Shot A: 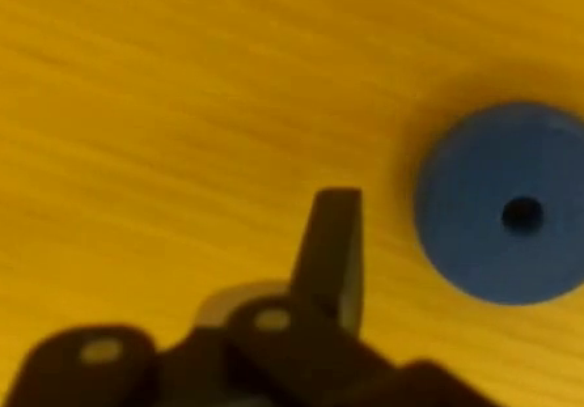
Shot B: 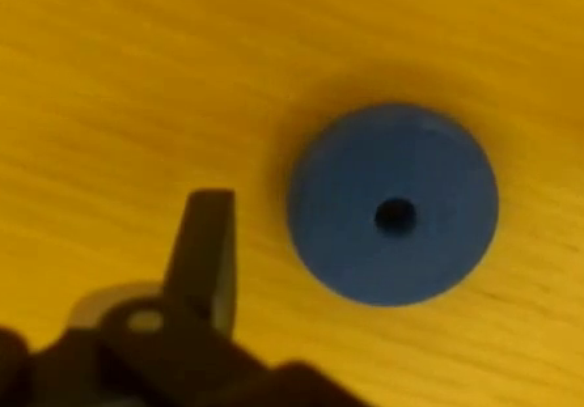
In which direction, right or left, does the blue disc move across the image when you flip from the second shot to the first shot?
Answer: Right.
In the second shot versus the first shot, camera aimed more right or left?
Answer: Right.
